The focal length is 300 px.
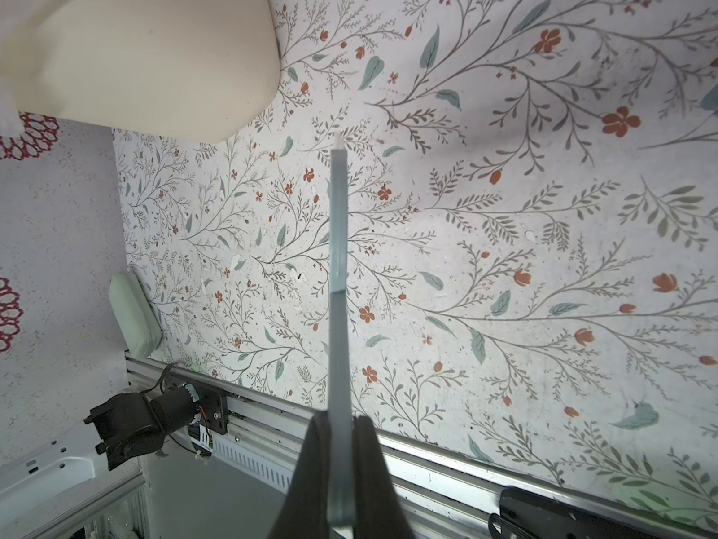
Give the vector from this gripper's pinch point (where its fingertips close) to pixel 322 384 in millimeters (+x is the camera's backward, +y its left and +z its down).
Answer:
(-284, 41, 87)

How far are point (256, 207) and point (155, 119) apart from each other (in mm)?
146

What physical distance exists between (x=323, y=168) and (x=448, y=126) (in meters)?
0.14

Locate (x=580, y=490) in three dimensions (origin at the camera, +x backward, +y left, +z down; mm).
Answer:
(-248, -171, 160)

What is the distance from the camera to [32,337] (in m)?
0.58

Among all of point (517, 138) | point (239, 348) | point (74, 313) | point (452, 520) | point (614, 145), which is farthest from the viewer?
point (74, 313)

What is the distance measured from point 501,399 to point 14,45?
45.5 centimetres

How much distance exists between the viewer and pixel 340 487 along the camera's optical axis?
0.244 ft

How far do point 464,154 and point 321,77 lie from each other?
0.19 metres

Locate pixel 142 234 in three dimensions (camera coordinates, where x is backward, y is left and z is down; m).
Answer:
(-0.607, 0.458, -0.069)

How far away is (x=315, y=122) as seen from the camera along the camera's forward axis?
1.132 ft

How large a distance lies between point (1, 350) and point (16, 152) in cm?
36.6

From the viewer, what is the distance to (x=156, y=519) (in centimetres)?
70.5

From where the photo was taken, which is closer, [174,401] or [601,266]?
[601,266]

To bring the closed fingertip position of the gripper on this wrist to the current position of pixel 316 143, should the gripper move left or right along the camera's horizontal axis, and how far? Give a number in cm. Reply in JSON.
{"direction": "left", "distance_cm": 4.5}

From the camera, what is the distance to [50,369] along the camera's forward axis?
0.60 m

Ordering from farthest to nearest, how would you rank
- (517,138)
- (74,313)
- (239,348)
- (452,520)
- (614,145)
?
(74,313)
(239,348)
(452,520)
(517,138)
(614,145)

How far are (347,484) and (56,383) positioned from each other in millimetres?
854

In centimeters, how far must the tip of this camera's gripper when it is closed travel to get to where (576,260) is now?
22.4

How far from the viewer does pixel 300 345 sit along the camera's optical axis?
39.2 centimetres

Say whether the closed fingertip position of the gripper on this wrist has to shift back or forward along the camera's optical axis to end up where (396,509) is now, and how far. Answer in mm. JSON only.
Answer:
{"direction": "back", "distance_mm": 32}

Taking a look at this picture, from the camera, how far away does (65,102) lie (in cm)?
26.1

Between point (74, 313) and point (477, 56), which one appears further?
point (74, 313)

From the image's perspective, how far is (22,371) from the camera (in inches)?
22.29

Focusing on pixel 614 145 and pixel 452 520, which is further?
pixel 452 520

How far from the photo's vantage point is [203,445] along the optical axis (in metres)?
0.55

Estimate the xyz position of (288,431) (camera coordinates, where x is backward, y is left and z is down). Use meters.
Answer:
(-0.422, 0.101, 0.212)
